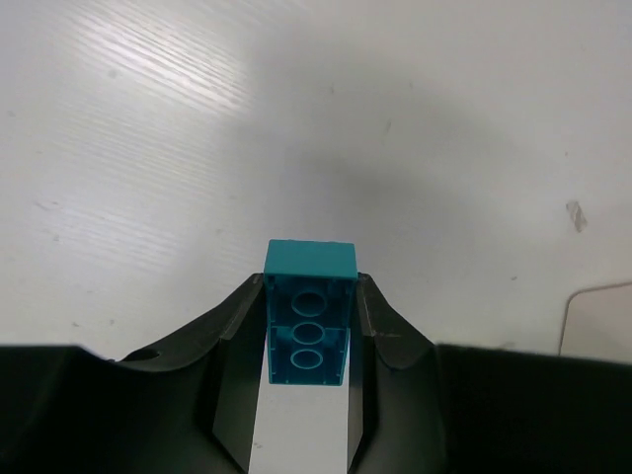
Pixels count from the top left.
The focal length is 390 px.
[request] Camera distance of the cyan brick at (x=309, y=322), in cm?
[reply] 14.1 cm
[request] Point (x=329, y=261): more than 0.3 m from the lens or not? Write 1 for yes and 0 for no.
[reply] 0
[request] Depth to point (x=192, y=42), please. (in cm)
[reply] 22.8 cm
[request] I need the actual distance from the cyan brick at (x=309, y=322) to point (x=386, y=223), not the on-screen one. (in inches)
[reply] 6.3 in
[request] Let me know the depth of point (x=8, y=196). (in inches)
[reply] 9.7 in
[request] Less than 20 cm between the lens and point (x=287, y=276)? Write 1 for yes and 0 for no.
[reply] 1
